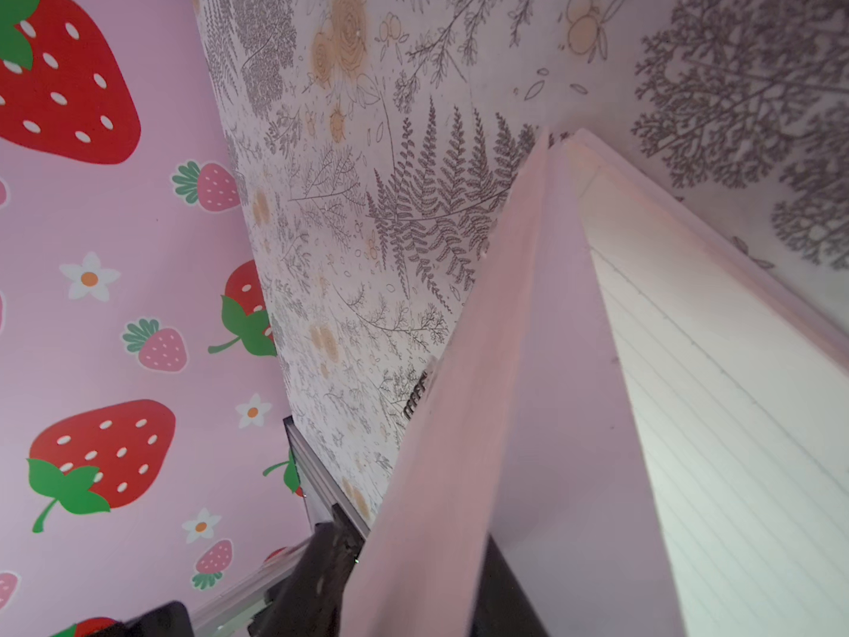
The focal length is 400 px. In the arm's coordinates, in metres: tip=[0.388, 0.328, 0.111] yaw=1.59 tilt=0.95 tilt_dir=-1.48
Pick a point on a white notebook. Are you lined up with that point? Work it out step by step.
White notebook: pixel (817, 504)
Spot straight below the gripper: (631, 381)
Gap right in the image ≈ 0.055 m
Gap up in the image ≈ -0.006 m
Image right, in the arm's axes = (cos(yaw), sin(yaw)) = (cos(1.59), sin(1.59)) = (-0.019, 1.000)
Image up, in the arm's axes = (-sin(yaw), cos(yaw)) = (-1.000, -0.019)
Move = gap right * image right + gap up * image up = 0.055 * (-0.019, 1.000) + (-0.006) * (-1.000, -0.019) = (0.005, 0.055) m
Target = tip + move = (0.388, 0.328) + (0.005, 0.055) = (0.393, 0.383) m
Length of the move = sqrt(0.005^2 + 0.055^2) = 0.055 m
Lined up (within 0.02 m)? 0.055 >= 0.02, so no
